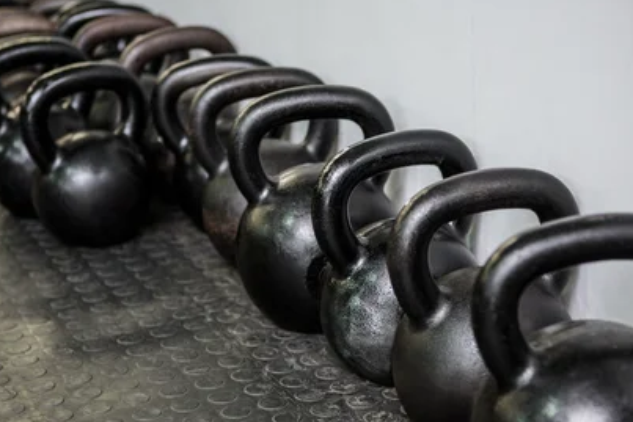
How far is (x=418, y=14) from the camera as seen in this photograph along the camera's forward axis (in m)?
2.36

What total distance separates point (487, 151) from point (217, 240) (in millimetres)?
642

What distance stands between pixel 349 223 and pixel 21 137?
46.3 inches

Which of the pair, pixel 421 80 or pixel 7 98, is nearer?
pixel 421 80

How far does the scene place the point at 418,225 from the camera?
1649 millimetres

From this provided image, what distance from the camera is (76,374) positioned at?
2.12 meters

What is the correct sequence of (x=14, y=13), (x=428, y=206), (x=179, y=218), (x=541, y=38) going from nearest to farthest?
(x=428, y=206) < (x=541, y=38) < (x=179, y=218) < (x=14, y=13)

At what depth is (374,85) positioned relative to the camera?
259 cm

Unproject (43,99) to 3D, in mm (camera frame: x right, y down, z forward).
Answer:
(-636, -260, 2599)

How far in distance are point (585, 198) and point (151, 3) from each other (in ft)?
8.17

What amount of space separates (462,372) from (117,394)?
70 centimetres

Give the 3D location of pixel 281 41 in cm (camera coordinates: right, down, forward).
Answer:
(-9, -46, 301)

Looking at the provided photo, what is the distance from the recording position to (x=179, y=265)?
8.76 ft

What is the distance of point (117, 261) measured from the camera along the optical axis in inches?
107

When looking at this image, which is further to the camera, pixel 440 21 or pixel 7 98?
pixel 7 98

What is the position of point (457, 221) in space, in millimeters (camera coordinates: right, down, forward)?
(264, 21, 2066)

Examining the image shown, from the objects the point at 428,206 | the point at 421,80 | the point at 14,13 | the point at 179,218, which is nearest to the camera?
the point at 428,206

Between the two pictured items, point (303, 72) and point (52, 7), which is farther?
point (52, 7)

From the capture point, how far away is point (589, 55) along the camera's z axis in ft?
6.19

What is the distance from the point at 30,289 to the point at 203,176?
0.48m

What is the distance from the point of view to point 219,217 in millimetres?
2412

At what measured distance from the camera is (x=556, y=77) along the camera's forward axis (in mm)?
1975

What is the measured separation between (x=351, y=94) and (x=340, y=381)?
56 cm
